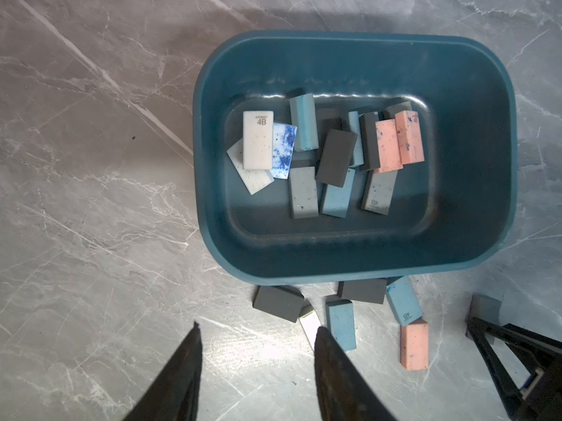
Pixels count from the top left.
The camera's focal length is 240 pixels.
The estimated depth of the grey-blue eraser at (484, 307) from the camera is 279 mm.
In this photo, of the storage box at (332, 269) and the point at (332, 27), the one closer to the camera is the storage box at (332, 269).
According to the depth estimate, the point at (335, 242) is 237 mm from the camera.
